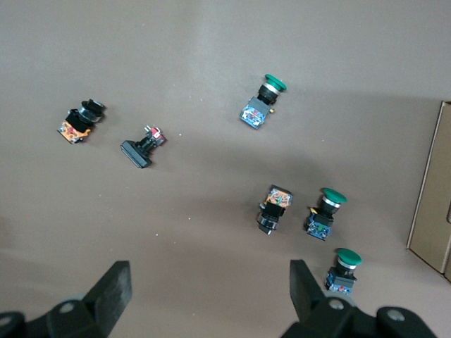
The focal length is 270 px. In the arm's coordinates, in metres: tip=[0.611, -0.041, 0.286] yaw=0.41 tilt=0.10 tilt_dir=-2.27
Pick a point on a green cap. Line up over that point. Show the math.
Green cap: at (271, 80)
Where the gripper would land: (234, 177)
Error right in the image ≈ 0.057 m
Error up in the image ≈ 0.150 m
Image right, in the arm's axes = (cos(yaw), sin(yaw)) = (cos(0.41), sin(0.41)) = (0.917, 0.399)
Image up, in the arm's axes = (-sin(yaw), cos(yaw)) = (-0.399, 0.917)
Move = error right × image right + error up × image up = 0.057 × (0.917, 0.399) + 0.150 × (-0.399, 0.917) = (-0.008, 0.160) m
Target = tip + move = (0.611, -0.041) + (-0.008, 0.160) = (0.603, 0.119) m
Length of the move = √((-0.008)² + 0.160²) = 0.160 m
Lined up to begin with (within 0.02 m)? 0.160 ≥ 0.02, so no
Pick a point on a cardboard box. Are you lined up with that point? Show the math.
Cardboard box: at (430, 237)
Where the gripper would land: (234, 177)
Error right in the image ≈ 0.292 m
Error up in the image ≈ -0.082 m
Image right, in the arm's axes = (cos(yaw), sin(yaw)) = (cos(0.41), sin(0.41)) = (0.917, 0.399)
Image up, in the arm's axes = (-sin(yaw), cos(yaw)) = (-0.399, 0.917)
Move = error right × image right + error up × image up = 0.292 × (0.917, 0.399) + (-0.082) × (-0.399, 0.917) = (0.300, 0.041) m
Target = tip + move = (0.611, -0.041) + (0.300, 0.041) = (0.911, 0.000) m
Length of the move = √(0.300² + 0.041²) = 0.303 m
Lined up (within 0.02 m)? 0.303 ≥ 0.02, so no
